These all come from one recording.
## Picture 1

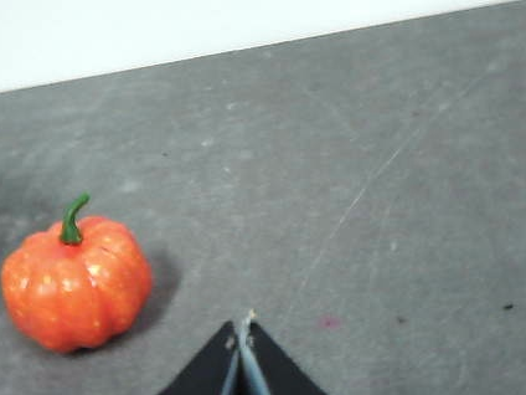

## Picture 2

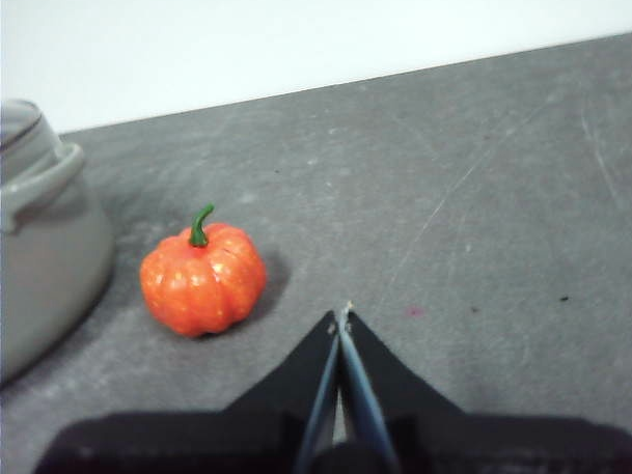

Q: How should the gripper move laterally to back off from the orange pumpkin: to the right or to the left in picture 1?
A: Right.
